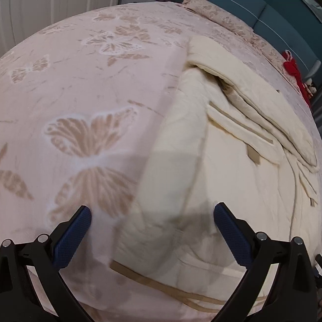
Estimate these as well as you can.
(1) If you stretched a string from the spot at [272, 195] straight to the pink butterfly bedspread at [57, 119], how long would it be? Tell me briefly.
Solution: Looks like 27.0 centimetres.
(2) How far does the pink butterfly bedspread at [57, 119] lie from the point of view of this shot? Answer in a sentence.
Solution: The camera is 12.6 centimetres from the pink butterfly bedspread at [57, 119].
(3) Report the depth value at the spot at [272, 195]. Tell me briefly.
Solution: Looks like 15.9 centimetres.
